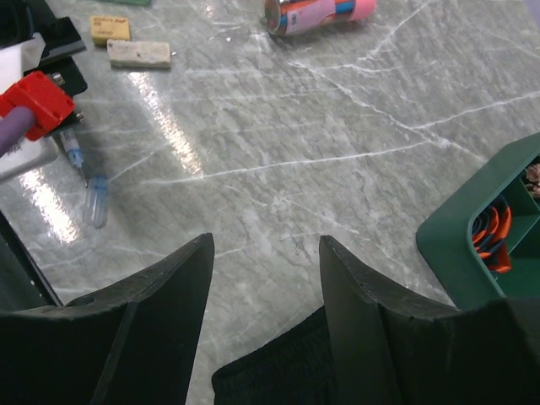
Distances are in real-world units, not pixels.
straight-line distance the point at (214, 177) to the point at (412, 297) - 26.3 cm
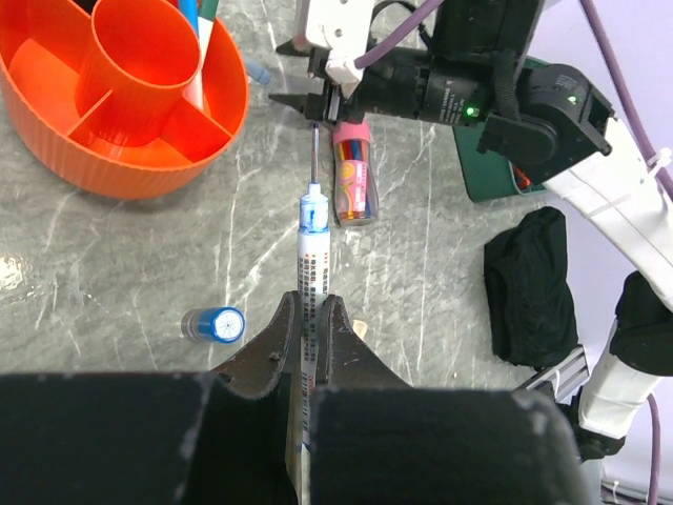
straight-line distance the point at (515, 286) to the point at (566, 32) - 55.9 cm
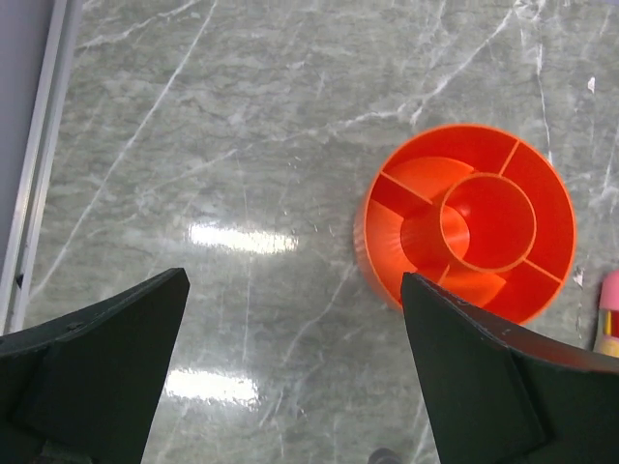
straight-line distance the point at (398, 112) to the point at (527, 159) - 13.1 cm
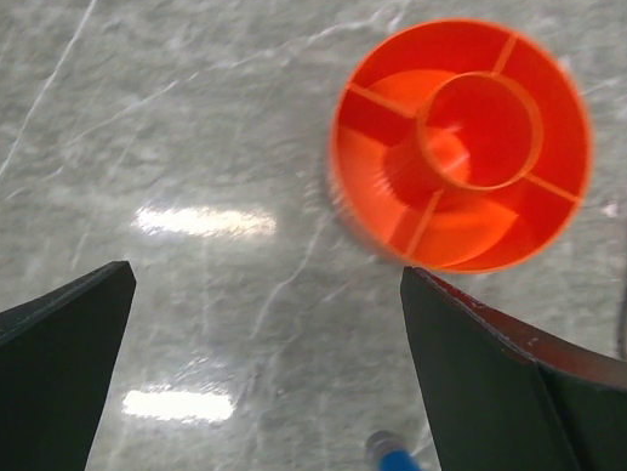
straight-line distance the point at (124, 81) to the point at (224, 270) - 16.0 cm
